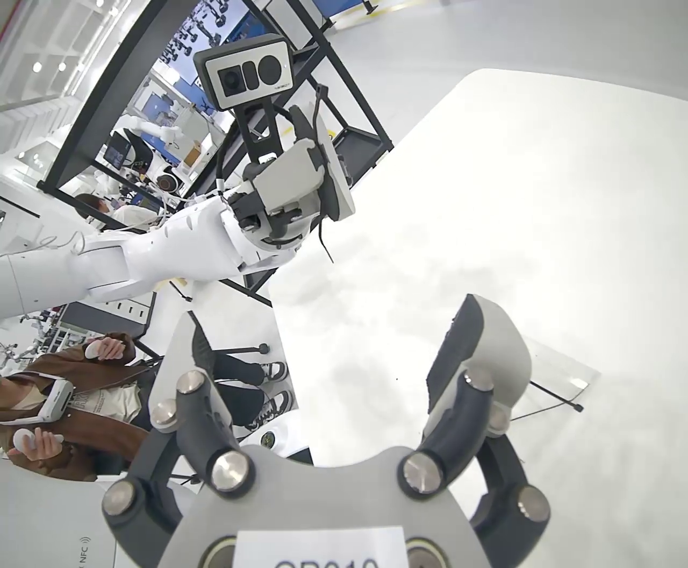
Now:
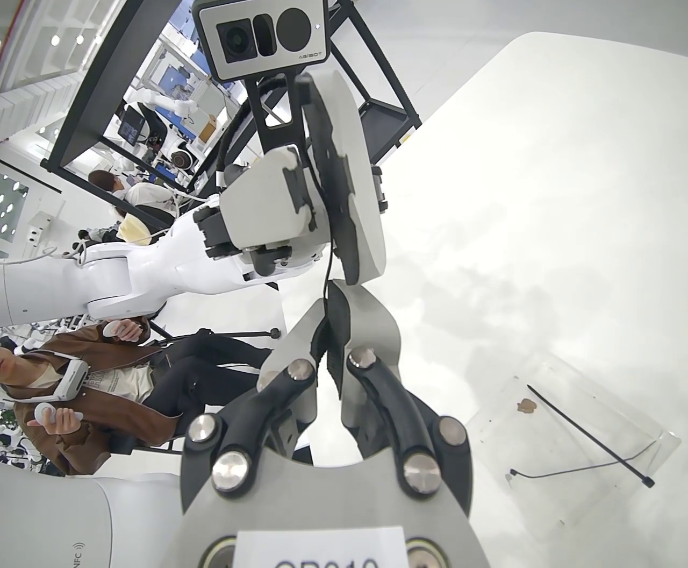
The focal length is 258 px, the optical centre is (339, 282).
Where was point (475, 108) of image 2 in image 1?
[437, 133]
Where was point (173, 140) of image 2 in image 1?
[159, 164]
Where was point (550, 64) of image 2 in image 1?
[496, 95]
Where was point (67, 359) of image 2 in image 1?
[52, 380]
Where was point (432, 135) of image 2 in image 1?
[402, 156]
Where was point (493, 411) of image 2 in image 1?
hidden
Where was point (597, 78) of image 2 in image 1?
[533, 105]
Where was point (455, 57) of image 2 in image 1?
[425, 86]
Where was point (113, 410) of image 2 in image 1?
[99, 431]
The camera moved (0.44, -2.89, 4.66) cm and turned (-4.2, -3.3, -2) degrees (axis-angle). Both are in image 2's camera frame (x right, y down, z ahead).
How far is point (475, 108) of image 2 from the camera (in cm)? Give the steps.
In image 1: (437, 133)
Lens distortion: too large to triangulate
Depth by eye ≈ 36.4 cm
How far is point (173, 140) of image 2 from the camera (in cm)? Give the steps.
In image 1: (159, 164)
Lens distortion: too large to triangulate
Depth by eye ≈ 184.2 cm
